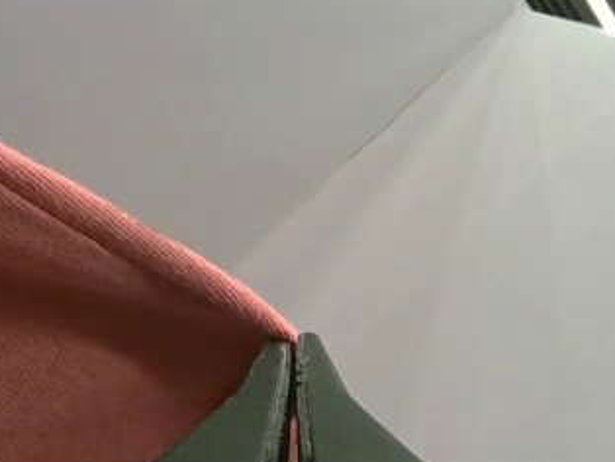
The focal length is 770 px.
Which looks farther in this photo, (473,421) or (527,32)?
(527,32)

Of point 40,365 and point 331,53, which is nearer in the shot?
point 40,365

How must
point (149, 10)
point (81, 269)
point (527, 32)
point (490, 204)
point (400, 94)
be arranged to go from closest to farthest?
point (81, 269) < point (490, 204) < point (149, 10) < point (527, 32) < point (400, 94)

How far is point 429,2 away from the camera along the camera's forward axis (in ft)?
2.555

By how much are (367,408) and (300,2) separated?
404 millimetres

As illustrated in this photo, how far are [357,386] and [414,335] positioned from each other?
2.17 inches

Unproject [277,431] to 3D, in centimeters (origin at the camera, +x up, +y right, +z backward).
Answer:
(-2.5, -0.4, -9.6)

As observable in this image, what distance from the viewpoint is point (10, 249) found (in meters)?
0.119

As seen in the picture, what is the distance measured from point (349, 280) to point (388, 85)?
0.796 ft

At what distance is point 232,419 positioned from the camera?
0.320 ft

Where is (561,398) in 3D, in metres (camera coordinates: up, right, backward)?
(-0.093, 0.140, -0.424)

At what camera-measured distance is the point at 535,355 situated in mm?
460

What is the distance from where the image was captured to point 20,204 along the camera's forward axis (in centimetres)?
11.5

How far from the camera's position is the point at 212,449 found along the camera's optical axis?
8.7 cm

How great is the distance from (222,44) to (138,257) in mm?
642

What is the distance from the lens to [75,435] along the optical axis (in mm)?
146

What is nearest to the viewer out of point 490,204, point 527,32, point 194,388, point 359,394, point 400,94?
point 194,388

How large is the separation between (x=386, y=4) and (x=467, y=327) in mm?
383

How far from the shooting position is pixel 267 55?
75.2 cm

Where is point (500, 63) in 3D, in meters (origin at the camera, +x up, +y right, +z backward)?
(0.162, 0.187, -0.749)

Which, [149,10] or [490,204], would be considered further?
[149,10]

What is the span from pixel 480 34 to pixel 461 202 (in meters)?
0.261

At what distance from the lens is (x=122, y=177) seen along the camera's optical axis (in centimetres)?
75.3
